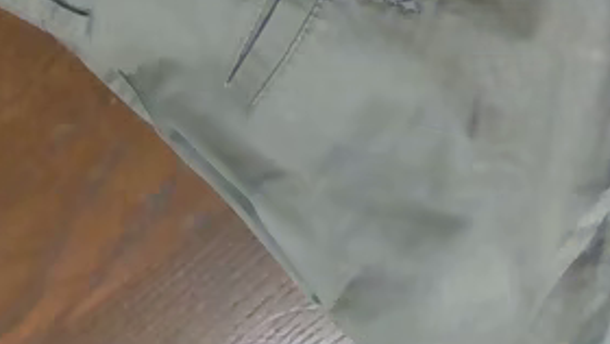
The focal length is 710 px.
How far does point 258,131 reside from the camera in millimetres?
248

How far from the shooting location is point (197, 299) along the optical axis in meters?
0.297

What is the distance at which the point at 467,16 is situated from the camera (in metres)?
0.216

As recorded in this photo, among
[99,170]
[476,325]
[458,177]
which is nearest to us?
[458,177]

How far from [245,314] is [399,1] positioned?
0.148 m

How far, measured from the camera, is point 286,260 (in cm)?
27.0

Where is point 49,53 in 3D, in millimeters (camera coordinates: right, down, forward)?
(-103, -48, 284)

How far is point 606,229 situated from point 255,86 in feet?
0.435

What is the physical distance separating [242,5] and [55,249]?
0.477 ft

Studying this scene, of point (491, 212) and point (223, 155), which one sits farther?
point (223, 155)

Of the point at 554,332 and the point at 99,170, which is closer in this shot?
the point at 554,332

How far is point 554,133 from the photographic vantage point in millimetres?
230

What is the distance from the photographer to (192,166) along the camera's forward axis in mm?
273

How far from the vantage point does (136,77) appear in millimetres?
262

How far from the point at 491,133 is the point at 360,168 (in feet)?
0.146

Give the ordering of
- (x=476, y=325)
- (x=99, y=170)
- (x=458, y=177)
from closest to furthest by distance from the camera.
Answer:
(x=458, y=177) < (x=476, y=325) < (x=99, y=170)

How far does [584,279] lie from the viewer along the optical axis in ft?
0.831

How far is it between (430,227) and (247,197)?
7.0cm

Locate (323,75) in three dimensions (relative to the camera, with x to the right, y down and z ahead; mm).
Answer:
(6, -30, 219)

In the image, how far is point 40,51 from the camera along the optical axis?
0.932ft

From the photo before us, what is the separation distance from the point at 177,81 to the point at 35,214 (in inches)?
3.60

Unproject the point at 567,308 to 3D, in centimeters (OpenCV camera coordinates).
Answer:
(9.4, 4.8, 25.6)

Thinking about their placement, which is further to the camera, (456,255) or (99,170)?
(99,170)
